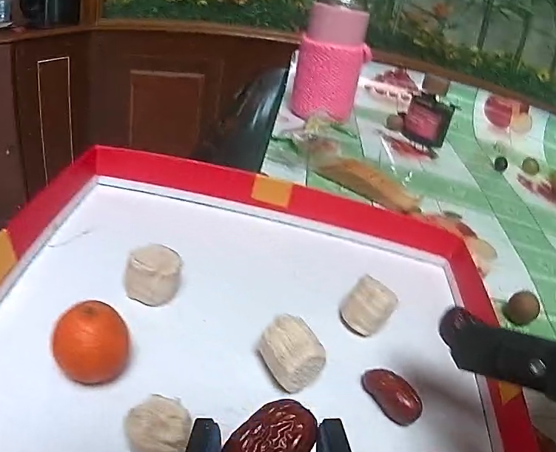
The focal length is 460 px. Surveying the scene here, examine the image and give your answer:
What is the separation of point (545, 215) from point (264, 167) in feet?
1.056

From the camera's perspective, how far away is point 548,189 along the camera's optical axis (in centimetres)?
55.2

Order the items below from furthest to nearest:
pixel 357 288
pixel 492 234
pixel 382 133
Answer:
pixel 382 133
pixel 492 234
pixel 357 288

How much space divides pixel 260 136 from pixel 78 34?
42.08 inches

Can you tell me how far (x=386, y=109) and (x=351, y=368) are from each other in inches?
20.49

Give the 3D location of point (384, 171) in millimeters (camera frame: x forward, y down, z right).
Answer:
(452, -57, 107)

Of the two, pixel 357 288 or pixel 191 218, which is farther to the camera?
pixel 191 218

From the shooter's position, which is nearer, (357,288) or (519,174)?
(357,288)

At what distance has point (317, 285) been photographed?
10.20 inches

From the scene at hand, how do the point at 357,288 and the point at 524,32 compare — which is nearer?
the point at 357,288

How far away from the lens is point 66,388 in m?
0.163

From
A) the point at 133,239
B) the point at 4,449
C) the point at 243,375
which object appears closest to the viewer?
the point at 4,449

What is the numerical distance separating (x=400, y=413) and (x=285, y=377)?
55 millimetres

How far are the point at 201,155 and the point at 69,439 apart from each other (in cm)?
31.1

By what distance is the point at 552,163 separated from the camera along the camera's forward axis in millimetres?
652

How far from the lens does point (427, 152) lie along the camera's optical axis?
1.768 feet

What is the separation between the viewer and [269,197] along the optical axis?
0.991ft

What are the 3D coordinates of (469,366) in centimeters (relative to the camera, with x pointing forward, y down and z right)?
(15.7, 5.1, 7.3)

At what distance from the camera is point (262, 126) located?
1.606 ft

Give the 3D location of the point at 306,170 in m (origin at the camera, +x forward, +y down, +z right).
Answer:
(0.419, -0.052, 0.026)

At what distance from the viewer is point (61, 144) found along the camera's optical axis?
1.365 metres

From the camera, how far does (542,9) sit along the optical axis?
124.4 cm

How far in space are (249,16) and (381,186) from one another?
108.5 centimetres
